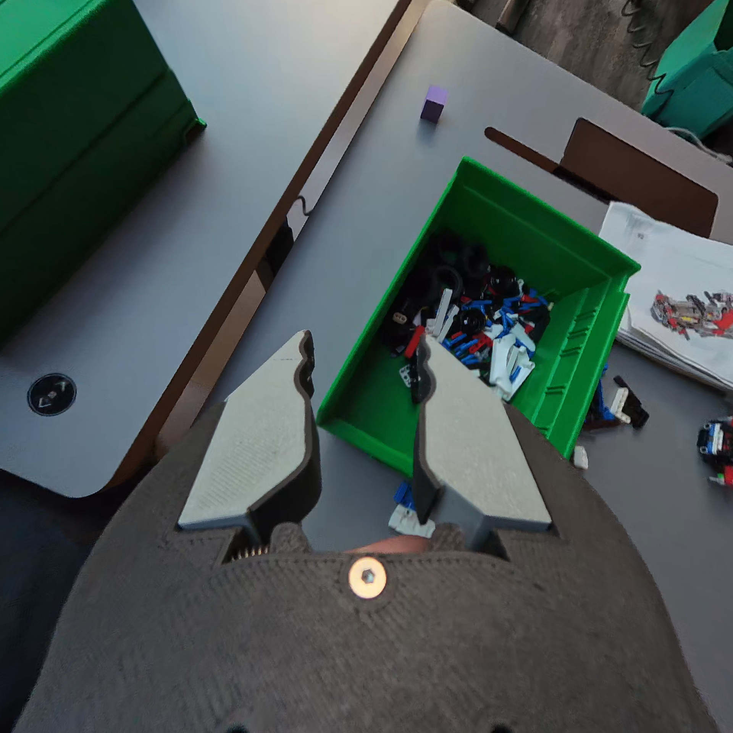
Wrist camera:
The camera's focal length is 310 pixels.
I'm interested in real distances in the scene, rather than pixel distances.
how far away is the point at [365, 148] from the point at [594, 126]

354 millimetres.

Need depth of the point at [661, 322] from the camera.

408 millimetres.

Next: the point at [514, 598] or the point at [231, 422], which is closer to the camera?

The point at [514, 598].

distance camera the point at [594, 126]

459 millimetres.

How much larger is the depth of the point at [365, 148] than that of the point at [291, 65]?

64 millimetres.

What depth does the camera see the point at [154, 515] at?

62 millimetres.

